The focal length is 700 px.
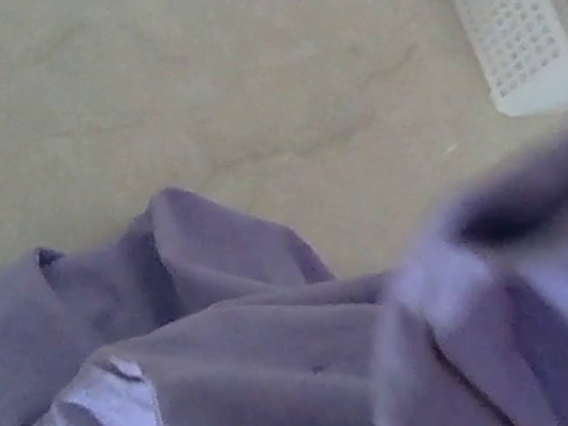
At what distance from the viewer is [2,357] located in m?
0.271

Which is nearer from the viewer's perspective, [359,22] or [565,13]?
[359,22]

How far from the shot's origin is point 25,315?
0.952 ft

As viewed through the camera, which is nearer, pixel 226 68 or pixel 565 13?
pixel 226 68

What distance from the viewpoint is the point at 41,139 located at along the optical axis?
379 mm

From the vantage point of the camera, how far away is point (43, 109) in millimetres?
386

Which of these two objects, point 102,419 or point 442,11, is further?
point 442,11

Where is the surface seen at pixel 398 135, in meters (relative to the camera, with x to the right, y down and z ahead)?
(0.088, -0.059, 0.529)

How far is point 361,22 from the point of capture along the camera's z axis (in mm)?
555

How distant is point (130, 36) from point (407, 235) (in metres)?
0.225

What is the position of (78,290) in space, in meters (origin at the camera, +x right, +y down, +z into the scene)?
(-0.086, 0.033, 0.312)

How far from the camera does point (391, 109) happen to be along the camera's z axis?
1.761 feet

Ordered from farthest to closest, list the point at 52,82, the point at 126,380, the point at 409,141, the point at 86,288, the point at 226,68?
the point at 409,141 > the point at 226,68 > the point at 52,82 > the point at 86,288 > the point at 126,380

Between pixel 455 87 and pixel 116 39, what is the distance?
11.64 inches

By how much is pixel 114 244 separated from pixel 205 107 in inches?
5.56

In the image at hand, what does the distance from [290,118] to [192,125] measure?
0.074 meters

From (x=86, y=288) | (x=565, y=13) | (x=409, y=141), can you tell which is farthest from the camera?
(x=565, y=13)

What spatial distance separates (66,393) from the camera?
19.6 centimetres

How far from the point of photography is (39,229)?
0.361 metres

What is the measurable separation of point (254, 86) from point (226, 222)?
0.144 meters

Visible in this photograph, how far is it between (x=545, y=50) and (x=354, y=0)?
0.158m

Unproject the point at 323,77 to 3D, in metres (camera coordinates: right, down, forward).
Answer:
(0.030, -0.098, 0.508)

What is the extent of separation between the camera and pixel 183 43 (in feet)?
1.483
